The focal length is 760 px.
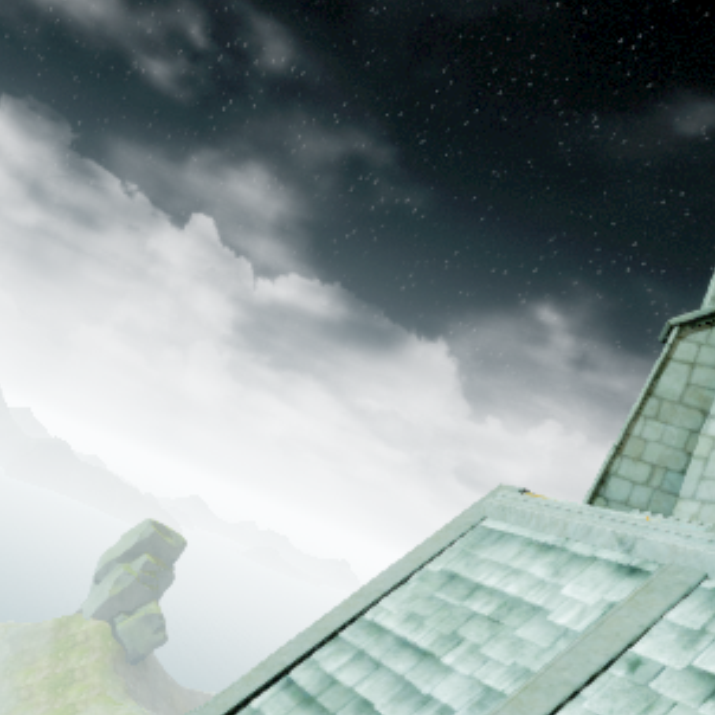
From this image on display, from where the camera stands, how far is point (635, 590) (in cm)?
990

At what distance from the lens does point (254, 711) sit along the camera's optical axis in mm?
10573

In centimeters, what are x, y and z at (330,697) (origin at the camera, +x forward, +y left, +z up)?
(1023, 42, -481)

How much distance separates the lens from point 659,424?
13387 millimetres

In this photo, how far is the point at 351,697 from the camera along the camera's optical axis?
1006 centimetres

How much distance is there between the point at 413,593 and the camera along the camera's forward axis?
1186 centimetres

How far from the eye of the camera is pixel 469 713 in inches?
353

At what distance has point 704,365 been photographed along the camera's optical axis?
13.6 m

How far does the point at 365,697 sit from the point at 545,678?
2.41m

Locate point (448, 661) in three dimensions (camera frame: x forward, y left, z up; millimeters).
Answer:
(10001, -1143, -4085)

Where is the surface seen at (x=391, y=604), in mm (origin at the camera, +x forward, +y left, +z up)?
(11767, -465, -3934)

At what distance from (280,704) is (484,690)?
306 cm

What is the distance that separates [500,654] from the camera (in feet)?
32.0

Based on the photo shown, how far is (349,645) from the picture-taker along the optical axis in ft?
36.8

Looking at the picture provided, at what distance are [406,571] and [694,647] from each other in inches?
185
